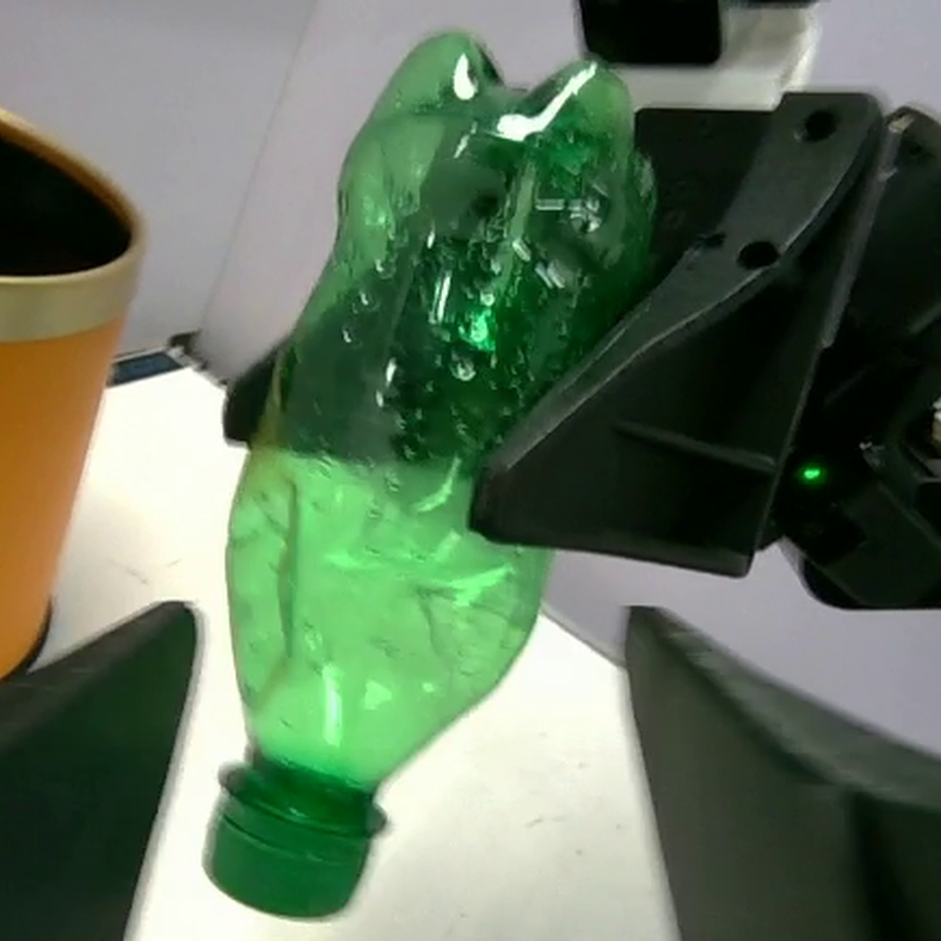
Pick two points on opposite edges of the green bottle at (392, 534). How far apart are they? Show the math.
Physical size ≈ 17.3 cm
Edge pixels: (273, 913), (534, 88)
Size in pixels = √((534 − 273)² + (913 − 88)²) = 865 px
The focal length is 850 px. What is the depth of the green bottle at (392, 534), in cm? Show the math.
Depth = focal length × physical size / size in pixels = 850 × 17.3 / 865 = 17.0 cm
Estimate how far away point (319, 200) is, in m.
0.830
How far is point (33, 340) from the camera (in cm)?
33.9
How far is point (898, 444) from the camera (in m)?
0.283
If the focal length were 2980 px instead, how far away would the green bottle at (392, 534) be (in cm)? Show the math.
Depth = focal length × physical size / size in pixels = 2980 × 17.3 / 865 = 59.6 cm
